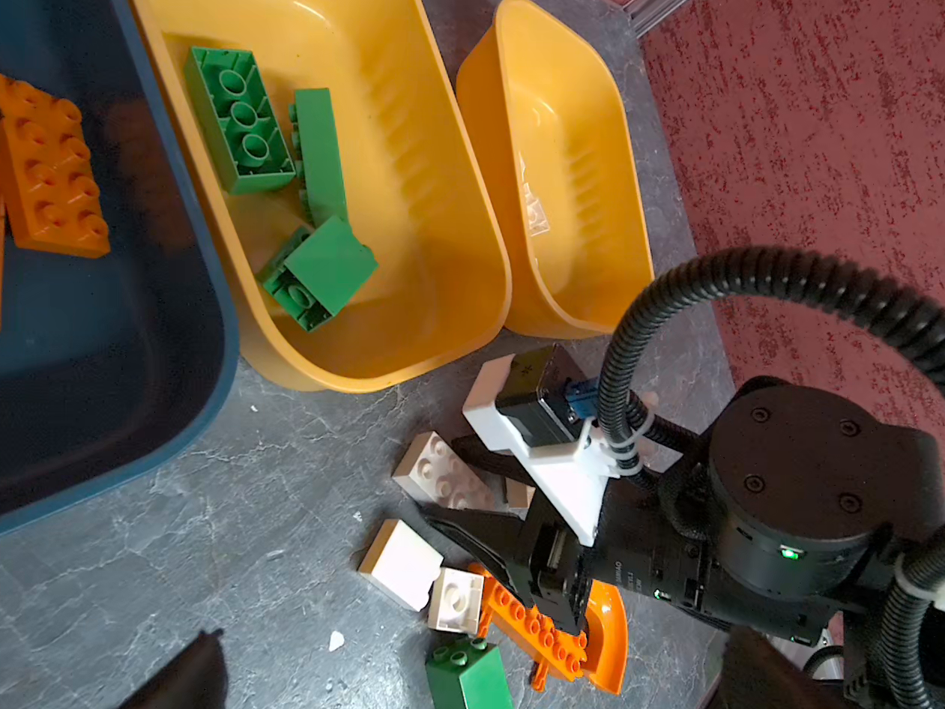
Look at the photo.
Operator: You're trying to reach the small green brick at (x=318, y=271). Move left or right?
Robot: left
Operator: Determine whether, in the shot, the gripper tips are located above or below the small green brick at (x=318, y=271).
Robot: below
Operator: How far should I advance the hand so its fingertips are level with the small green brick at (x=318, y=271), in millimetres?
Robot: 166
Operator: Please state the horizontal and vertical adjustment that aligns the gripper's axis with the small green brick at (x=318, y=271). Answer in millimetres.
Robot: 72 left, 20 up
